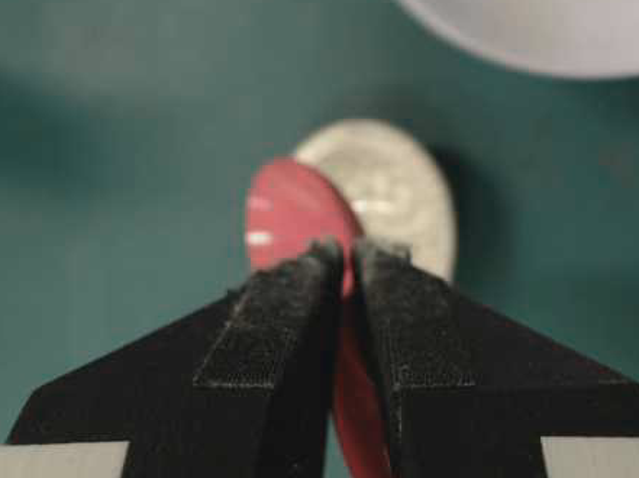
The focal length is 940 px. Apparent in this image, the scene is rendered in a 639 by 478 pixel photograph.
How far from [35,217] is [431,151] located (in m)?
0.162

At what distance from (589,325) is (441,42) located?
0.365 ft

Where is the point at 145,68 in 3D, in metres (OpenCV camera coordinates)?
(-0.067, -0.066, 0.367)

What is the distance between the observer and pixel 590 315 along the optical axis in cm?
31.5

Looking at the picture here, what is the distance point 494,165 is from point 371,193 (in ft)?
0.144

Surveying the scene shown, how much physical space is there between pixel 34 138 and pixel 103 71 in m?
0.040

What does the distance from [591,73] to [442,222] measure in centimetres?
7.3

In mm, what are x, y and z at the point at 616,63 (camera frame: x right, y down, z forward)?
(82, -49, 257)

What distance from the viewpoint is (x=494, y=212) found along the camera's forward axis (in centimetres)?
32.6

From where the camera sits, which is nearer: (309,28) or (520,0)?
(520,0)

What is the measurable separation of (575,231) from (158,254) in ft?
0.514

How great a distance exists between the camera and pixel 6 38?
38.6cm

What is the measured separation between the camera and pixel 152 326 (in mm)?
365

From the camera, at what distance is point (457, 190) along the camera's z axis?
33.0 cm

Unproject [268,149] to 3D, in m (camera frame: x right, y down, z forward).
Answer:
(-0.019, -0.033, 0.352)

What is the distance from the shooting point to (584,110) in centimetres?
31.7

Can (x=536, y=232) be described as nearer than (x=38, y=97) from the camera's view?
Yes

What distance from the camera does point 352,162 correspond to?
317mm

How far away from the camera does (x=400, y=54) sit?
33.7 cm

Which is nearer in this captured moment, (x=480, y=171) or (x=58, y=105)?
(x=480, y=171)

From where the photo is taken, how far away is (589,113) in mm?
316
